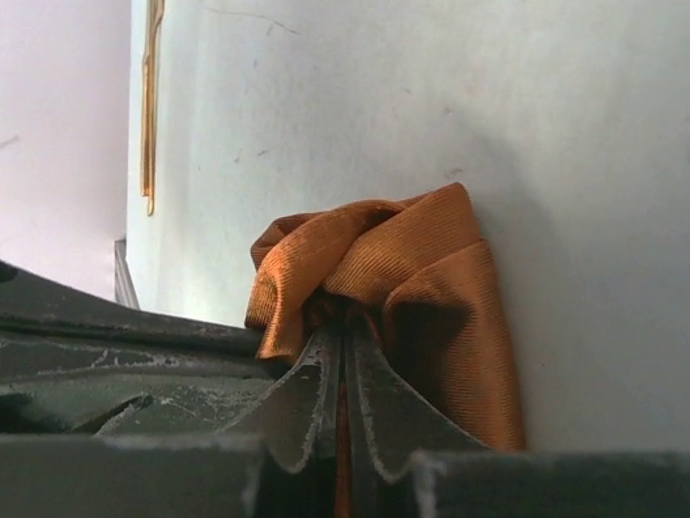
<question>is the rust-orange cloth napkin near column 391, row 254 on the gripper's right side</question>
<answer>yes</answer>
